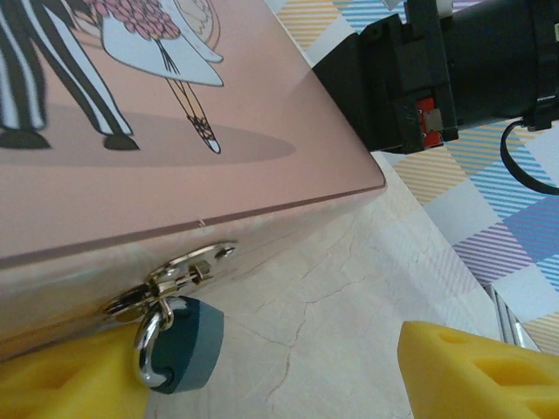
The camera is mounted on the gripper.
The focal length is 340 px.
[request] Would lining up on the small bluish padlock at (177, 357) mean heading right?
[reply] nope
